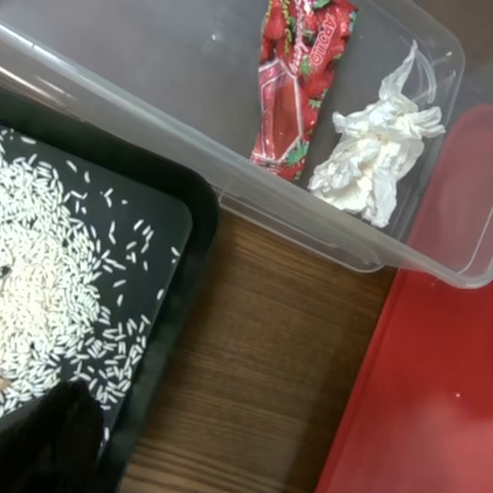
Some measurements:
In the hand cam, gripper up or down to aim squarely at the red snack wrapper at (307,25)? Up.
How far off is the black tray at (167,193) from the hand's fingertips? 7 in.
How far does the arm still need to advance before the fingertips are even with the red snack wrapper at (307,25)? 9 in.
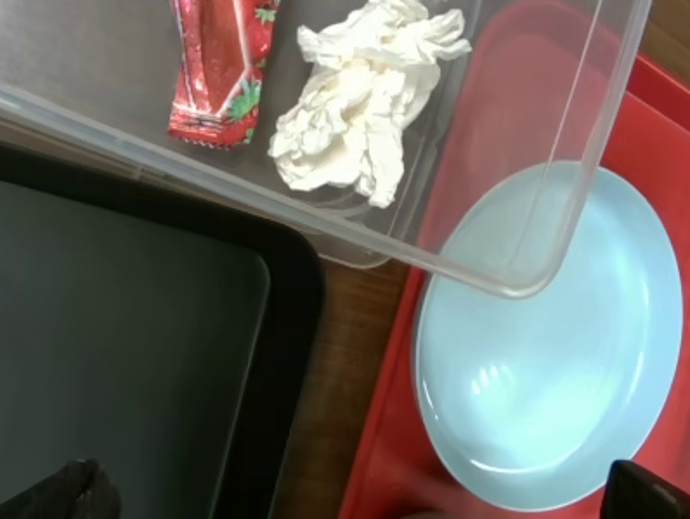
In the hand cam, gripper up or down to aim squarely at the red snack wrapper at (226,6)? Up.
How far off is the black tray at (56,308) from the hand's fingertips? 6 in.
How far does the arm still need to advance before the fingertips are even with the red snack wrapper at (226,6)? 6 in.
